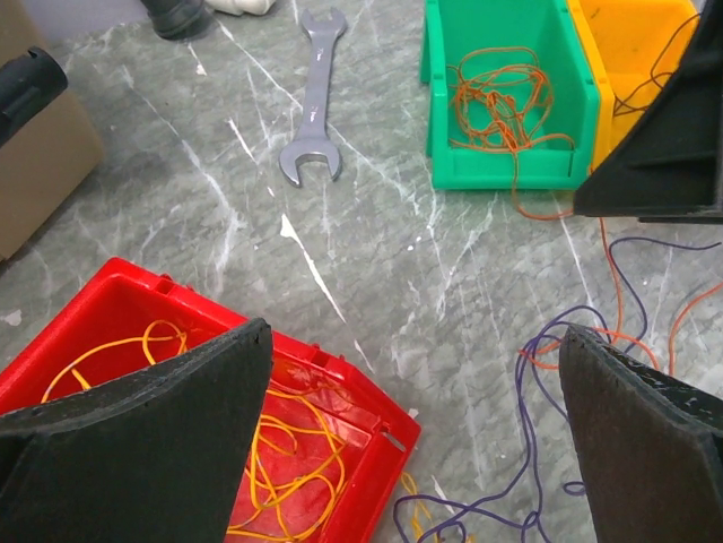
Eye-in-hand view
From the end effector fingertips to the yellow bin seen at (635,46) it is 44.7 cm.
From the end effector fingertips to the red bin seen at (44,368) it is 19.1 cm.
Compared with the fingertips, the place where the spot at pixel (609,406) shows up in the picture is lower.
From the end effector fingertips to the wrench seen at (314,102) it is 33.4 cm.
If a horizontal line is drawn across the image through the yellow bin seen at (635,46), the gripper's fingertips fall below it.
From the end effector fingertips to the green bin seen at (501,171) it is 23.8 cm.
